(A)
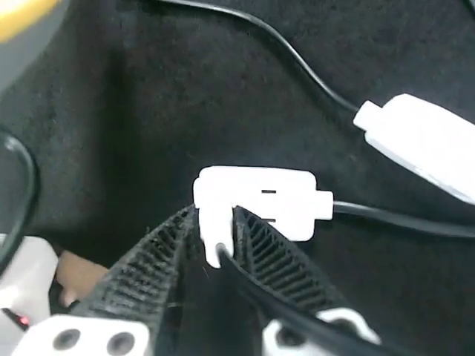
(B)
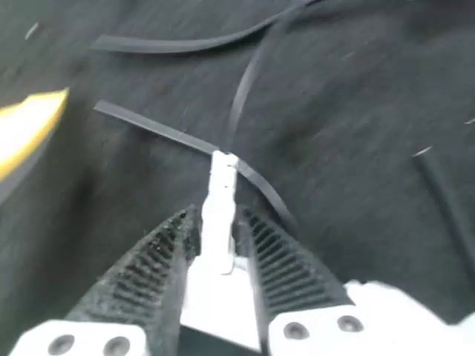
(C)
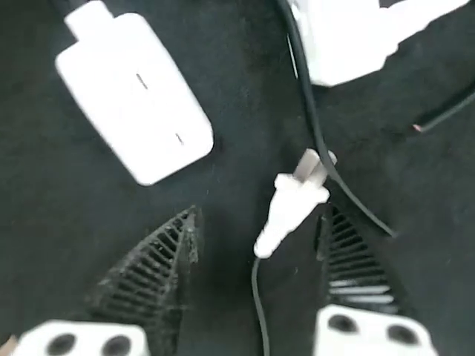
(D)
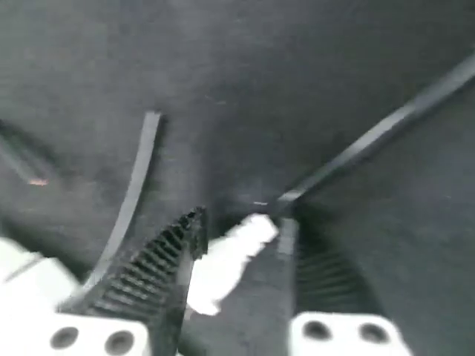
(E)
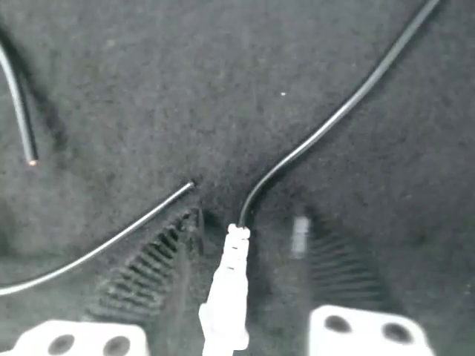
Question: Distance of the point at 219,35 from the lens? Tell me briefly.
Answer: The point at 219,35 sits 10.3 centimetres from the camera.

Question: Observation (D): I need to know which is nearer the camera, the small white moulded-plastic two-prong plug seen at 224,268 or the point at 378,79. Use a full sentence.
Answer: Of the small white moulded-plastic two-prong plug seen at 224,268 and the point at 378,79, the lower depth value goes to the point at 378,79.

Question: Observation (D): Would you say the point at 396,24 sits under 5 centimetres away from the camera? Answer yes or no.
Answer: no

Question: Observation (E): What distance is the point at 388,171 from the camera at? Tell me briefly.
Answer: The depth of the point at 388,171 is 11.2 centimetres.

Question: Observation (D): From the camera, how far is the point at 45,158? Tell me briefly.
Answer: The scene depth at the point at 45,158 is 12.8 centimetres.

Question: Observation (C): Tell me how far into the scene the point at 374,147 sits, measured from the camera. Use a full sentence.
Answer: The point at 374,147 has a depth from the camera of 15.3 centimetres.

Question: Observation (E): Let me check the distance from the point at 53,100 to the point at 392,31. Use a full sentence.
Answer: From the point at 53,100 to the point at 392,31 it is 10.9 centimetres.

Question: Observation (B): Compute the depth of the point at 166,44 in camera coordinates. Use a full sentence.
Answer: From where the picture was taken, the point at 166,44 is about 15.5 centimetres away.

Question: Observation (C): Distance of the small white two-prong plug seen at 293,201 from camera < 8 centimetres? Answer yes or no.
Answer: no

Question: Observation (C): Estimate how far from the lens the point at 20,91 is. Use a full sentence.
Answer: The camera is separated from the point at 20,91 by 12.1 centimetres.

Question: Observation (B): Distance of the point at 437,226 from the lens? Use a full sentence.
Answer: The point at 437,226 lies at roughly 13.7 centimetres from the camera.

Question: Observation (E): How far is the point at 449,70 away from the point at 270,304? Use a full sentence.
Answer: The Euclidean distance from the point at 449,70 to the point at 270,304 measures 9.9 centimetres.

